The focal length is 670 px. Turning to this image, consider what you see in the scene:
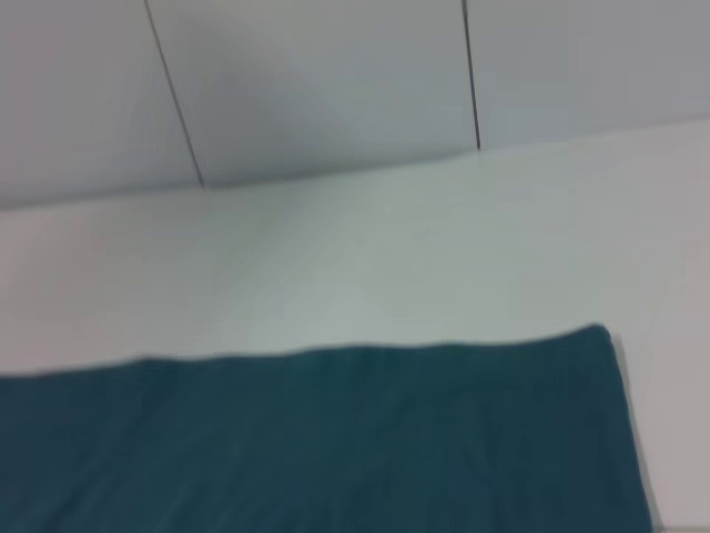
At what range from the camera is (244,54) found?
846 millimetres

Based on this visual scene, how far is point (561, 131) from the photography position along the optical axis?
2.653ft

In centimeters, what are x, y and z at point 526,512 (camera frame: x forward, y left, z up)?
(33.9, -8.3, -12.2)

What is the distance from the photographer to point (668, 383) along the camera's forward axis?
0.40 meters

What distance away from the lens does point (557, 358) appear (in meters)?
0.45

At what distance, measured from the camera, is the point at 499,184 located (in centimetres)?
73.7

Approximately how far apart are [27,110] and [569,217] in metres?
0.76

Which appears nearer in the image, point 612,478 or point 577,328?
point 612,478

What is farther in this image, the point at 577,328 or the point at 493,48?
the point at 493,48

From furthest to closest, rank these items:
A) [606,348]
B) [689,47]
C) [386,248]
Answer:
1. [689,47]
2. [386,248]
3. [606,348]

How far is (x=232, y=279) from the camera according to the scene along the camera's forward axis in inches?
25.86

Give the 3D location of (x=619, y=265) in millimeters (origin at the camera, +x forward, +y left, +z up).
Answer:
(535, -204, 3)

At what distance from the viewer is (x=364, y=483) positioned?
0.38m

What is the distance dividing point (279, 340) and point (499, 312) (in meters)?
0.17

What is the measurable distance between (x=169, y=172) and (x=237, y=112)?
14.5cm

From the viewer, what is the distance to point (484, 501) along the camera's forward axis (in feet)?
1.15

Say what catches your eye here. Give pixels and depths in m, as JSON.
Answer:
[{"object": "wall", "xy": [334, 78], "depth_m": 0.830}]

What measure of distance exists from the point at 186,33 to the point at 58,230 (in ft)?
1.01
